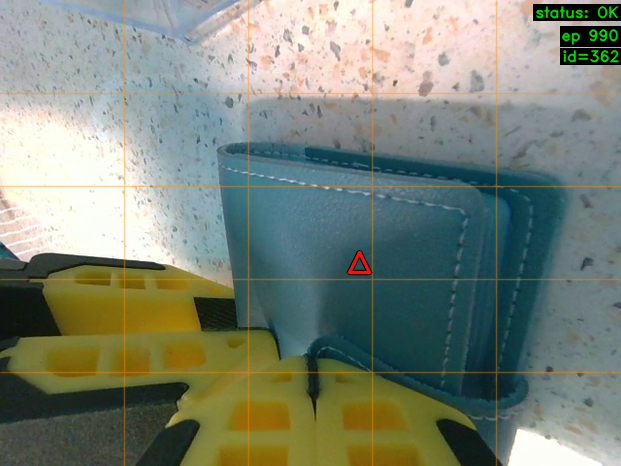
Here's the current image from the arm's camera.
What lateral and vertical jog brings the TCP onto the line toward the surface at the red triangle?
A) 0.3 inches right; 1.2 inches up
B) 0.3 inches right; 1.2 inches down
A
